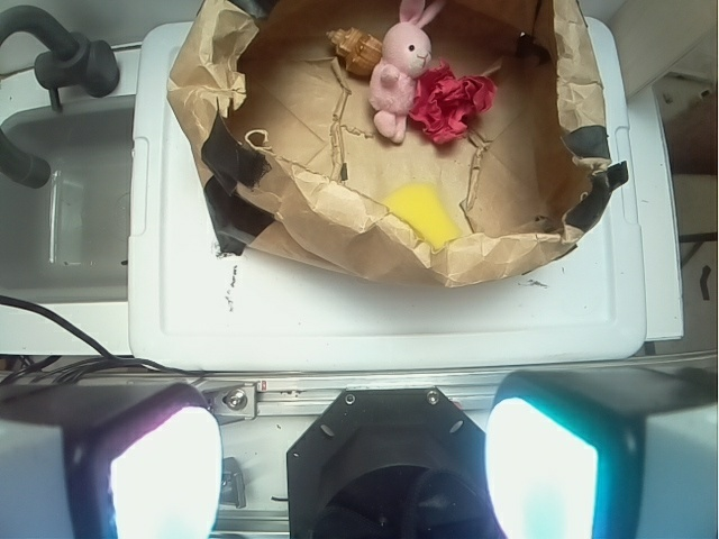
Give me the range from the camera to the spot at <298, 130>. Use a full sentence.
The z-distance from the camera to the spot at <298, 130> is 292 millimetres.
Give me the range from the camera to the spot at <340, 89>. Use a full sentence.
The z-distance from the camera to the spot at <340, 89> is 293 millimetres.
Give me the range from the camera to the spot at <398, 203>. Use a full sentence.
The z-distance from the camera to the spot at <398, 203> is 273 millimetres.
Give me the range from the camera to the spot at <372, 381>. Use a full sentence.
The z-distance from the camera to the spot at <372, 381> is 274 millimetres.
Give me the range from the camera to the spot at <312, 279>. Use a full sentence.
The z-distance from the camera to the spot at <312, 279> is 278 millimetres.
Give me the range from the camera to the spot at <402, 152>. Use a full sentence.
The z-distance from the camera to the spot at <402, 152> is 290 millimetres.
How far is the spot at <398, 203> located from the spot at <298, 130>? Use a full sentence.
The Euclidean distance from the spot at <398, 203> to the spot at <298, 130> measures 100 millimetres.
